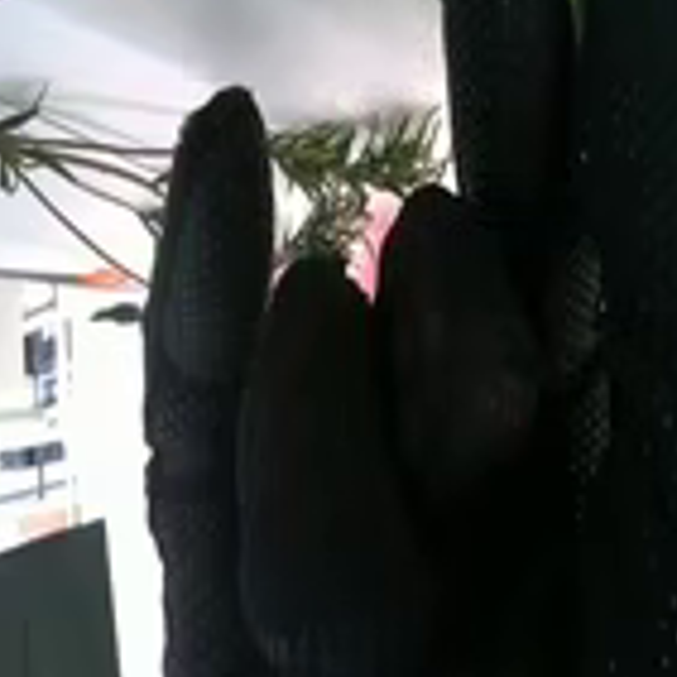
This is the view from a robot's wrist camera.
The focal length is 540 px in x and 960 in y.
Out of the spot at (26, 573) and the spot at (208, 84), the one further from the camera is the spot at (26, 573).
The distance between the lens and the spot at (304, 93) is 14.7 cm.
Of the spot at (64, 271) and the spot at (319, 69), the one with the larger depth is the spot at (64, 271).
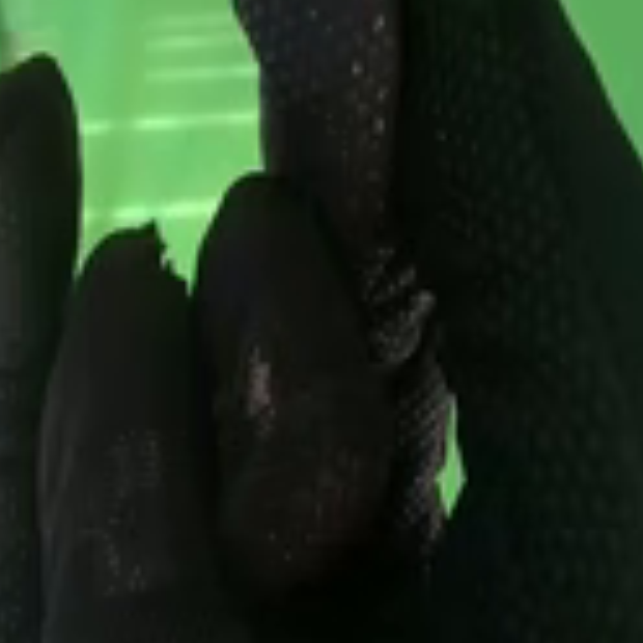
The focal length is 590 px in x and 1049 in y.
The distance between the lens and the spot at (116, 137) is 114.9 cm.
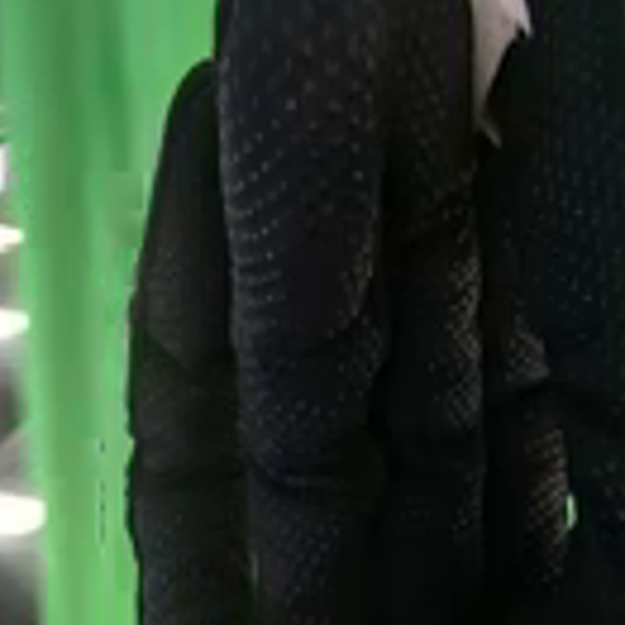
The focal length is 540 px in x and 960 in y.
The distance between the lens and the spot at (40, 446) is 128.9 cm.
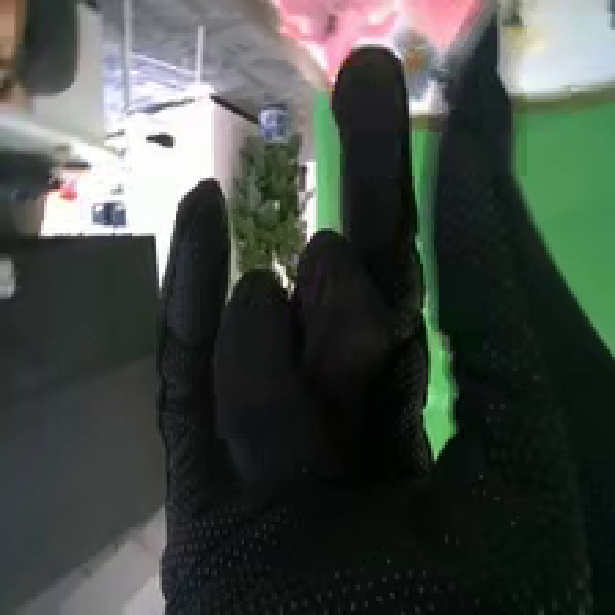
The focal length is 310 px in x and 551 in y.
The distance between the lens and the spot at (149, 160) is 270.7 cm.
